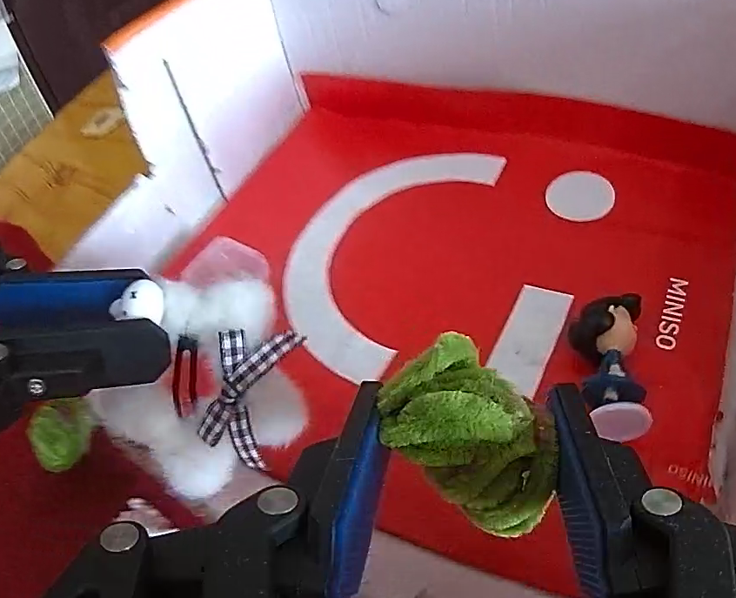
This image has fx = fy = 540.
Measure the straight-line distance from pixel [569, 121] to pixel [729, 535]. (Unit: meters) 0.220 m
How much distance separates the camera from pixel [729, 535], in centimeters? 6.1 cm
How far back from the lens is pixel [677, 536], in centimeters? 6.3 cm
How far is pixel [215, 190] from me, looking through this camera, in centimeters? 29.0 cm
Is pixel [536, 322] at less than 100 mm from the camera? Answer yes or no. no
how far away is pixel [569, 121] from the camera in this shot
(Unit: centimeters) 23.8 cm
